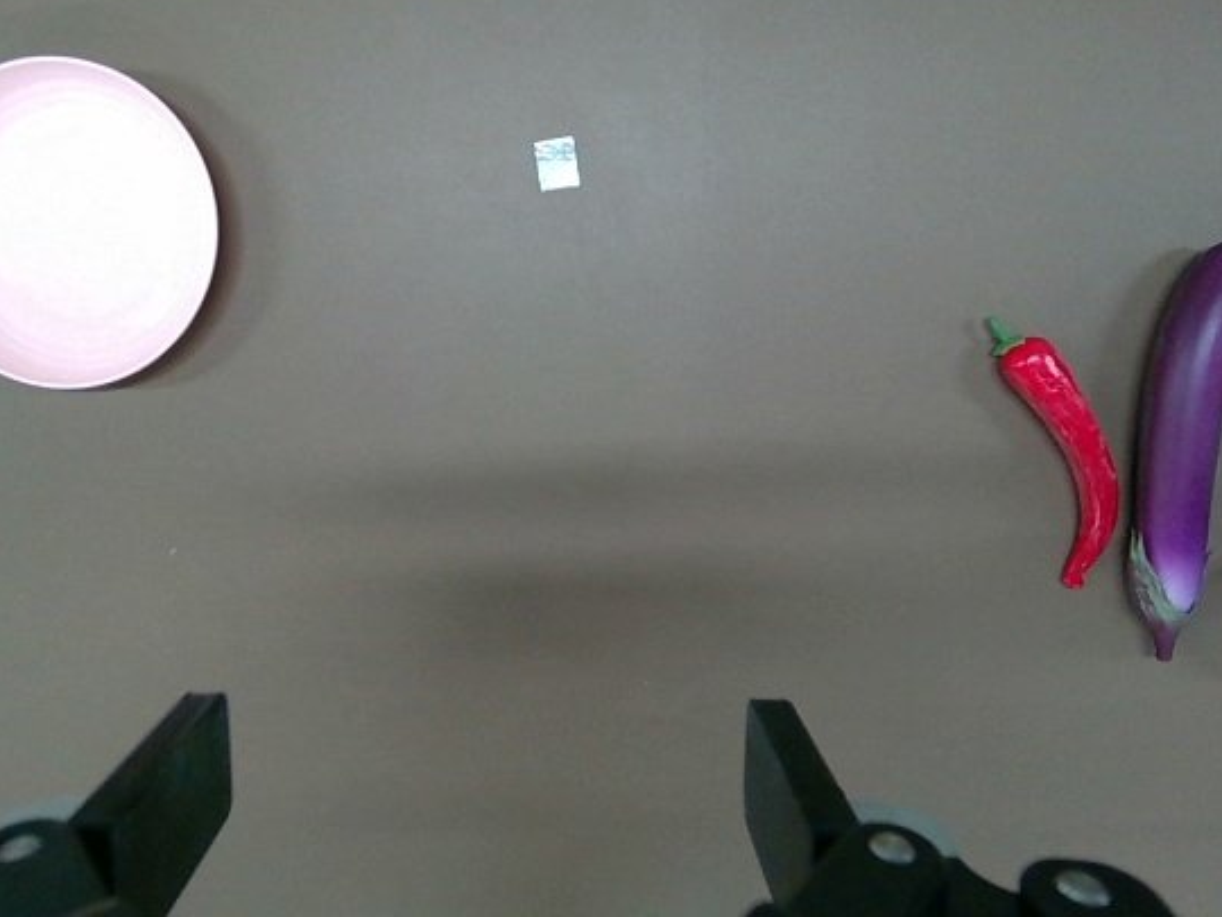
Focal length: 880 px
The purple eggplant, length end to end? (Unit: millimetres) Digits only. 228
